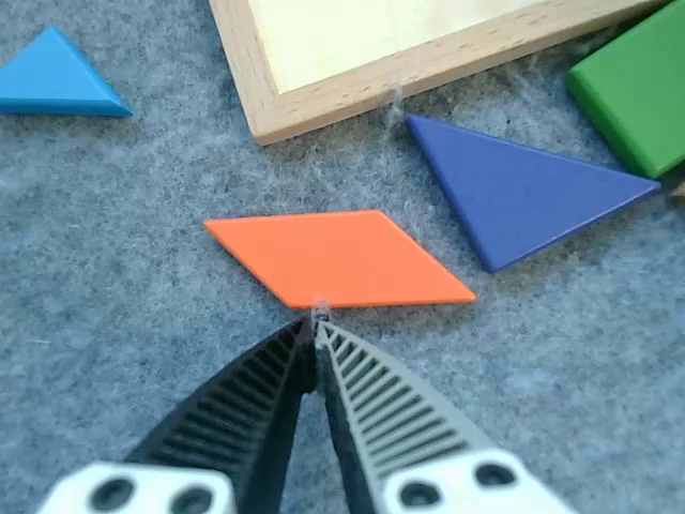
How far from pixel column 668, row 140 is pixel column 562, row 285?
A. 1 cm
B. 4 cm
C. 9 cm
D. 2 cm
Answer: B
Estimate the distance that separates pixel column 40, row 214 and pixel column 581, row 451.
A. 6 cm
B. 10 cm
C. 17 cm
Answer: C
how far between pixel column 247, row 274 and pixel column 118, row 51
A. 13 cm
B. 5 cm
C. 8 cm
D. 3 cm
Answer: C
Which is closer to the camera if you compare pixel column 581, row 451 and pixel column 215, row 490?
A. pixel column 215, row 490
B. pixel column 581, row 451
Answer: A
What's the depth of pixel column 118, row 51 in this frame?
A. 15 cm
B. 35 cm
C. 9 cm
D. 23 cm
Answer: A
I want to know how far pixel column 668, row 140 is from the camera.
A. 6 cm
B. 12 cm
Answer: B
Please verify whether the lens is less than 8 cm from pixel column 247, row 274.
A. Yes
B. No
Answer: B
